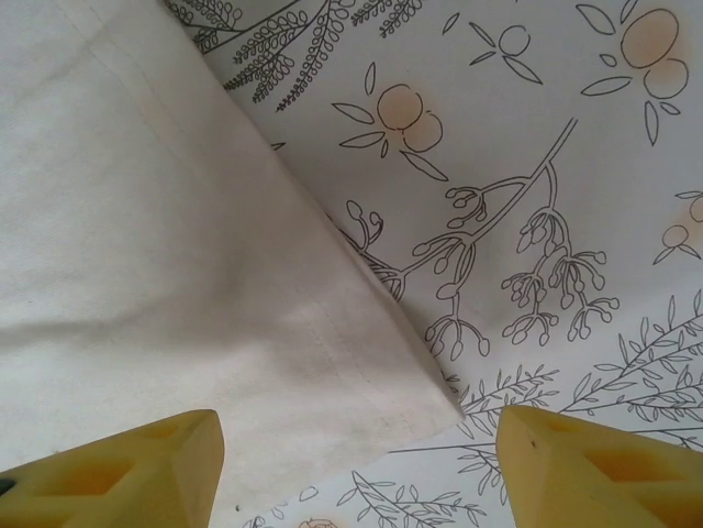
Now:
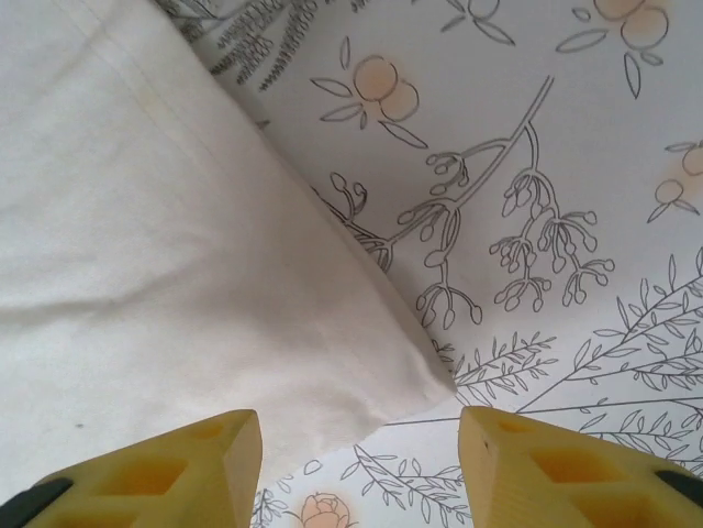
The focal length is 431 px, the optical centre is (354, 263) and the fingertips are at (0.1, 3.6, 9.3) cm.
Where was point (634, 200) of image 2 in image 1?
[642, 243]
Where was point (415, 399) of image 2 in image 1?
[422, 424]
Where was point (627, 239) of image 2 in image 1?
[633, 279]
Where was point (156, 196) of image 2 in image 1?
[156, 214]
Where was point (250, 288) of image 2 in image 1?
[256, 313]
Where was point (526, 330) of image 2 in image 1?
[531, 363]
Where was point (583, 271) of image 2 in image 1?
[590, 308]
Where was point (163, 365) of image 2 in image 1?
[155, 391]
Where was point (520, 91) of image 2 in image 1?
[543, 131]
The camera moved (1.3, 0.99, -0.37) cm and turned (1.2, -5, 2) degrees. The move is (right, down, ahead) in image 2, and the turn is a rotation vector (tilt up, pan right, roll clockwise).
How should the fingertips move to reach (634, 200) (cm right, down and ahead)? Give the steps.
Match in image 1: (642, 243)
Lens distortion: small
Without the rotation = (642, 243) rotated by (-1.2, 5, -2) degrees = (699, 240)
Shift in x = 699 - 634 = 65 px
Pixels from centre = 699 - 354 = 345 px
Depth = (focal length · move right - pixels from centre · move ahead) / shift = (431 · 1.3 - 345 · (-0.37)) / 65 = (560.3 - (-127.65)) / 65 = 687.95 / 65 = 10.6 cm
Right of the camera = (x - centre x) · depth / focal length = (634 - 354) · 10.6 / 431 = 6.9 cm
Down from the camera = (y - centre y) · depth / focal length = (200 - 263) · 10.6 / 431 = -1.5 cm
Offset = (right, down, depth) - fingertips = (6.9, -1.5, 10.6) - (0.1, 3.6, 9.3) = (6.8, -5.1, 1.3) cm
Would closing now pinch that exact spot? no
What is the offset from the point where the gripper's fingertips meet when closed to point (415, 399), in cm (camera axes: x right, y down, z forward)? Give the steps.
Match in image 1: (422, 424)
Lens distortion: small
Without the rotation = (422, 424) rotated by (-1.2, 5, -2) degrees = (468, 434)
Shift in x = 468 - 415 = 53 px
Pixels from centre = 468 - 354 = 114 px
Depth = (focal length · move right - pixels from centre · move ahead) / shift = (431 · 1.3 - 114 · (-0.37)) / 53 = (560.3 - (-42.18)) / 53 = 602.48 / 53 = 11.4 cm
Right of the camera = (x - centre x) · depth / focal length = (415 - 354) · 11.4 / 431 = 1.6 cm
Down from the camera = (y - centre y) · depth / focal length = (399 - 263) · 11.4 / 431 = 3.6 cm
Offset = (right, down, depth) - fingertips = (1.6, 3.6, 11.4) - (0.1, 3.6, 9.3) = (1.5, 0.0, 2.1) cm
Would closing now pinch that exact spot? no
